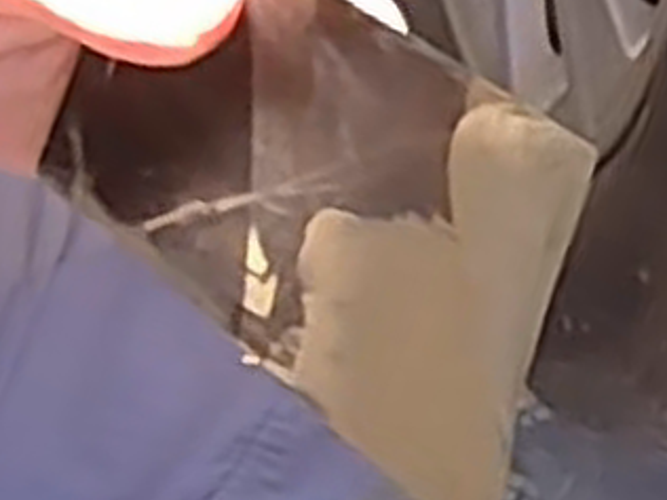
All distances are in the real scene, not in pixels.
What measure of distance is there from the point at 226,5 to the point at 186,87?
28 millimetres

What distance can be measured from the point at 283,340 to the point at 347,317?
0.017 meters

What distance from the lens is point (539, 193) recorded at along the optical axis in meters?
0.241

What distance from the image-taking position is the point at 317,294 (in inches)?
11.32

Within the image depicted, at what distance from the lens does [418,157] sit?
0.261 m

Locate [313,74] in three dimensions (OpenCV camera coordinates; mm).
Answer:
(-3, -29, 276)

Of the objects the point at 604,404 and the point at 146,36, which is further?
the point at 604,404

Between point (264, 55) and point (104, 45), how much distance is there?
0.029 meters

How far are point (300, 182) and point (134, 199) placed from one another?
51 millimetres

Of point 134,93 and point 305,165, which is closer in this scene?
point 305,165

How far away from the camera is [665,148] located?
1.725 feet

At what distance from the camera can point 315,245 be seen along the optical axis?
285 mm

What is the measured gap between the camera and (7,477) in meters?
0.599

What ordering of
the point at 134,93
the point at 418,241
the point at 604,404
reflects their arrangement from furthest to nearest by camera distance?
the point at 604,404 → the point at 134,93 → the point at 418,241

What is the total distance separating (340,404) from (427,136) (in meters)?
0.058

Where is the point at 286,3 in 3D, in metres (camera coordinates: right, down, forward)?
(-0.008, -0.042, 0.278)

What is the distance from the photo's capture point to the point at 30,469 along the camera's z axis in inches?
23.78

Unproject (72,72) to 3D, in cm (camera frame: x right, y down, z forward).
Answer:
(-5.3, -3.6, 33.1)

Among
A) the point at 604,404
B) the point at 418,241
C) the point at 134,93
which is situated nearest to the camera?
the point at 418,241

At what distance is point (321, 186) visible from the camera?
28.0 cm

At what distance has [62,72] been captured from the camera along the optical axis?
0.333m

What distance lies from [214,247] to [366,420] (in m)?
0.044
